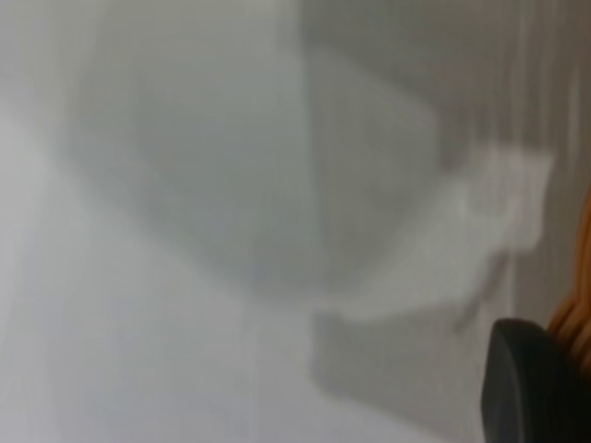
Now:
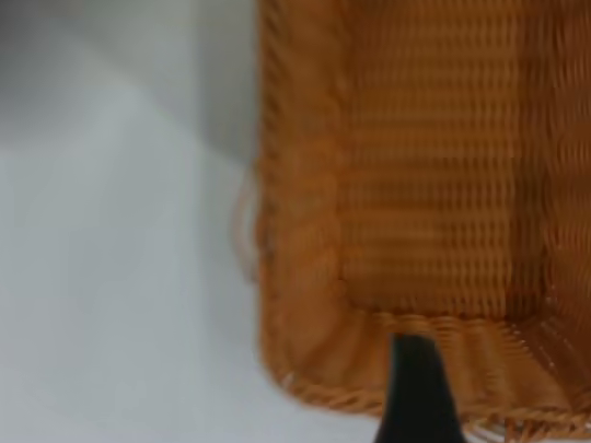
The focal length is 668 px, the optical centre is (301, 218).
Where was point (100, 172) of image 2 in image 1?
out of view
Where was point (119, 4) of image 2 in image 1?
out of view
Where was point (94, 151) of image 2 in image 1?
out of view
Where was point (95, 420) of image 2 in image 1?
out of view
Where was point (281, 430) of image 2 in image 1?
out of view
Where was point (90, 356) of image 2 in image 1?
out of view
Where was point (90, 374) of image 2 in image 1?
out of view
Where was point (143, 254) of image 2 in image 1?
out of view
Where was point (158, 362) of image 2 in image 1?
out of view
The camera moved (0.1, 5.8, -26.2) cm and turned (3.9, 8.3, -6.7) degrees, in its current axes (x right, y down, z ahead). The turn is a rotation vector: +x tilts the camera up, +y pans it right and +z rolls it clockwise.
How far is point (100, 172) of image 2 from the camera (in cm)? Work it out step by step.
In image 1: out of view, so can't triangulate
Estimated depth ~ 47.2 cm
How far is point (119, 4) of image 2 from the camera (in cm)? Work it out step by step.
In image 1: out of view, so can't triangulate
Estimated depth ~ 45.7 cm
